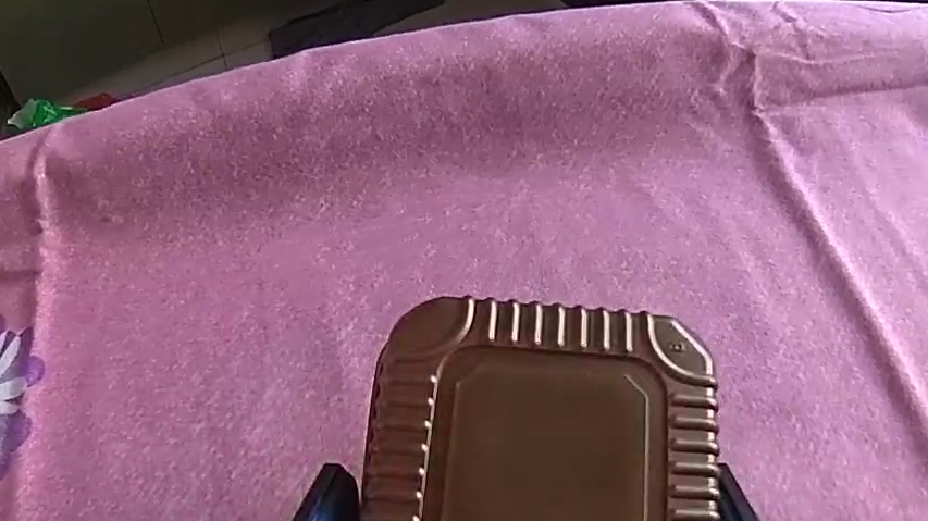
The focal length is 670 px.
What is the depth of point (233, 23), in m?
1.39
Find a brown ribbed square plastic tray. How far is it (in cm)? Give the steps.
Pixel: (541, 484)
Edges: (361, 475), (720, 506)
Apparent size = √((720 - 361)² + (506 - 475)²) = 360 px
Real size ≈ 5.7 cm
Depth = focal length · real size / apparent size = 670 · 5.7 / 360 = 10.6 cm
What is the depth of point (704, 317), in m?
0.19
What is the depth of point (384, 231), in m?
0.21
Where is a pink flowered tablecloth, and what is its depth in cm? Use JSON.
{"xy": [638, 169], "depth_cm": 22.2}
